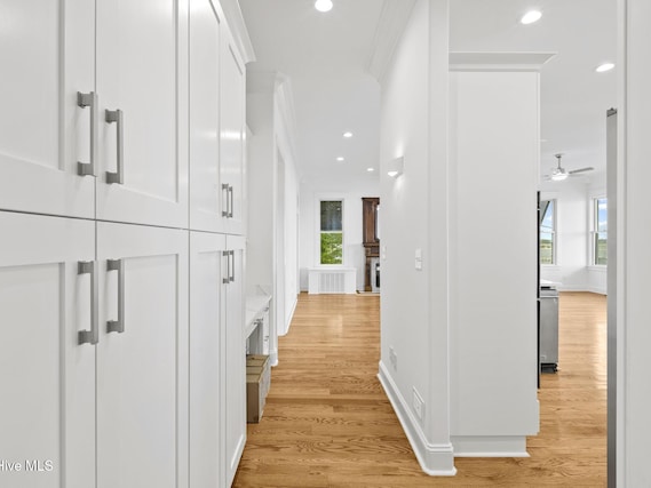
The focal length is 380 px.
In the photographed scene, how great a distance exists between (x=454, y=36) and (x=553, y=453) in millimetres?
3023

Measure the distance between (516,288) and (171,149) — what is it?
78.4 inches

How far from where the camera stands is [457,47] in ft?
10.7

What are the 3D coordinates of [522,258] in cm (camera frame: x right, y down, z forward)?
(113, 9, 220)

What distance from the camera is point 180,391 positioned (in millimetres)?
1086

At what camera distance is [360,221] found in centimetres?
993

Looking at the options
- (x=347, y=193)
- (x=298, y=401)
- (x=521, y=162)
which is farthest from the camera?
(x=347, y=193)

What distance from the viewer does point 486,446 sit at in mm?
2192

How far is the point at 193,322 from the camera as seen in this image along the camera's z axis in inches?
47.7

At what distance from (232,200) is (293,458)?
1.48m

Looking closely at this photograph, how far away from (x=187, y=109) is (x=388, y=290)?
2385 millimetres

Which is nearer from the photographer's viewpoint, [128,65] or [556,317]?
[128,65]

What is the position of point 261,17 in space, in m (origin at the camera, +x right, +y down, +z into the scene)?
(-0.47, -1.66, 2.75)

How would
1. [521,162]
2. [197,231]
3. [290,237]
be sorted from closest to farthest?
[197,231] → [521,162] → [290,237]

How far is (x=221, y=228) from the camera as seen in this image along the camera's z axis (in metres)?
1.58

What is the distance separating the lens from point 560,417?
2.72 meters

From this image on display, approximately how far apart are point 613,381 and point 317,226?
8747 millimetres

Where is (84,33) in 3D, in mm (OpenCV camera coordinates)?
(-407, -355, 625)

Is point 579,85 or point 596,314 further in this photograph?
point 596,314

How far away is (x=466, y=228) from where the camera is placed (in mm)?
2183

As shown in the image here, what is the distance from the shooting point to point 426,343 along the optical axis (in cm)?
205

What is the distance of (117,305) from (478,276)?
1.94 meters
